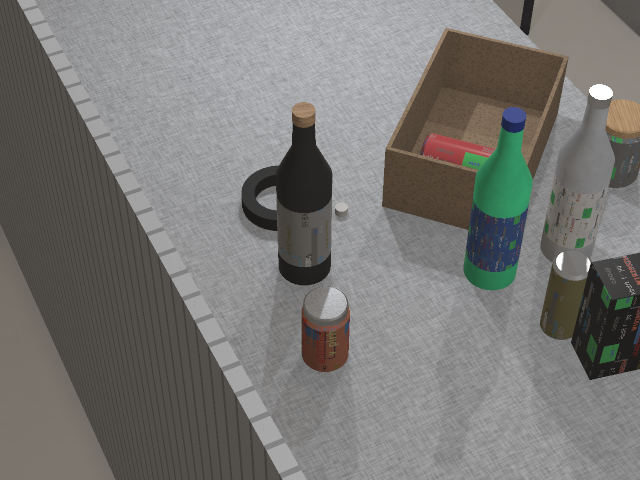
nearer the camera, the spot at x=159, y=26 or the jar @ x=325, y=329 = the jar @ x=325, y=329
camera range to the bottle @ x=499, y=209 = 1.7 metres
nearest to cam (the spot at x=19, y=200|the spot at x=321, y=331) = the spot at x=321, y=331
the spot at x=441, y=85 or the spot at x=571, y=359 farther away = the spot at x=441, y=85
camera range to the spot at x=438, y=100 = 2.1 metres
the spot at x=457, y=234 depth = 1.9 metres
